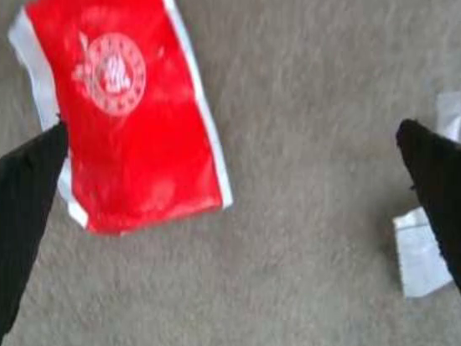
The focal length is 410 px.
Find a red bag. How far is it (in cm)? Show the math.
Pixel: (102, 44)
Opposite edges: (39, 112), (195, 60)
Apparent span = sqrt((195 - 39)^2 + (112 - 60)^2) = 164 px
True span ≈ 9.6 cm
Depth = focal length * true span / apparent span = 410 * 9.6 / 164 = 24.0 cm
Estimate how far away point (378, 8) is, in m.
0.277
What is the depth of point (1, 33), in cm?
29.9
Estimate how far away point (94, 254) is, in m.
0.273
